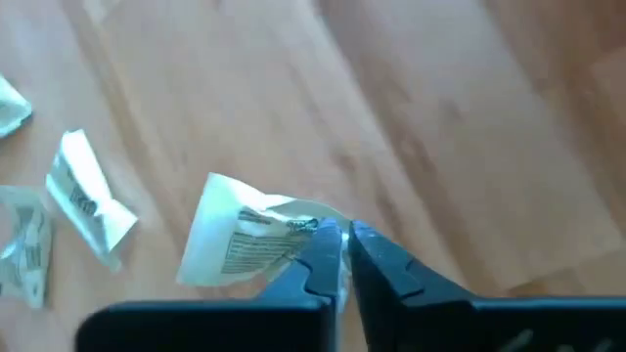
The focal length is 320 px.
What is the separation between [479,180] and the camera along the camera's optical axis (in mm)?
91

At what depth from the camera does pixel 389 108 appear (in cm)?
9.6

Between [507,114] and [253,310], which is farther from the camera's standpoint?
[507,114]

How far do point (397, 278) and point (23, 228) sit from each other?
0.17m

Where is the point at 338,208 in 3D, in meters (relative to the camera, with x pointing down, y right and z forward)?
(0.010, 0.007, 0.103)

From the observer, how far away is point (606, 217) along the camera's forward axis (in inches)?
3.28

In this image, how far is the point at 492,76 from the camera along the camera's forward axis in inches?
3.47

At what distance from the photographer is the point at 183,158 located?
0.12 meters

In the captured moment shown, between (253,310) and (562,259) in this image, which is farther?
(562,259)

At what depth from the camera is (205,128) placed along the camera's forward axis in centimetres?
11.4

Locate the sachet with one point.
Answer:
[256, 241]

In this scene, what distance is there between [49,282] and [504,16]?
0.20 m

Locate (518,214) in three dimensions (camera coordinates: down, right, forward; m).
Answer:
(0.010, 0.056, 0.089)

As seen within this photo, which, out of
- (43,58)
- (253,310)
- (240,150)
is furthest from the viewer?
(43,58)

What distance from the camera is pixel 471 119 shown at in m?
0.09

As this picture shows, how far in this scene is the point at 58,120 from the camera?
0.434 ft

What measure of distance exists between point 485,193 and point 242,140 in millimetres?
79

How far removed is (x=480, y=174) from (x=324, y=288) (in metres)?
0.06
